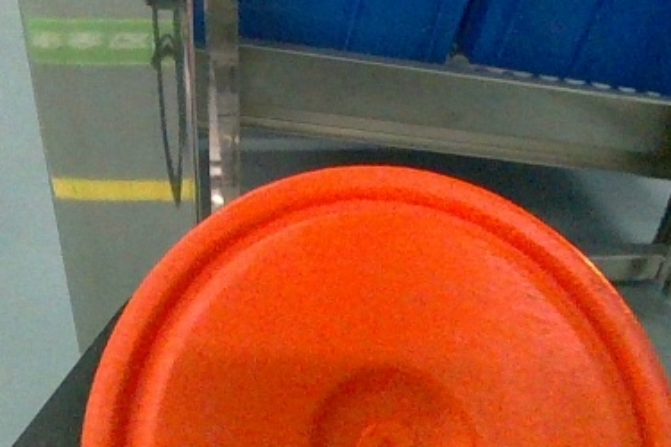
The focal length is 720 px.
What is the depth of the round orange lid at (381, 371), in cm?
6.5
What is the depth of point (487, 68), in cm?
87.8
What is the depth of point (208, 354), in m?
0.063
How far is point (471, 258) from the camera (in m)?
0.064
